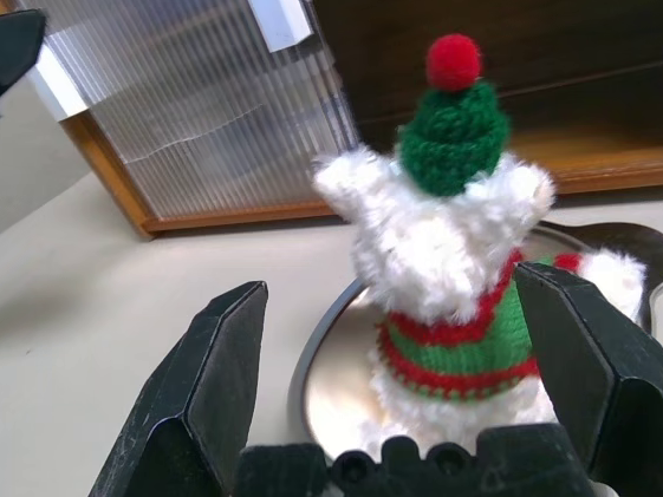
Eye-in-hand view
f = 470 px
Query: What's the 3D distance pixel (275, 171) to pixel (603, 306)? Roughly is fine. Don't use digits.
Result: thirty centimetres
Query: What depth would a depth sensor at the camera report for pixel (101, 286)? Roughly is fine. Don't use digits.
Result: forty-two centimetres
Query: Pixel (590, 320) is how far from the camera? Roughly is fine. Don't use digits.
Result: eight centimetres
Query: For this photo, is pixel (275, 171) or pixel (603, 306) closer to the camera?
Result: pixel (603, 306)
Query: How distant is pixel (461, 188) from pixel (101, 286)? Roughly is fine. Don't use digits.
Result: thirty-eight centimetres
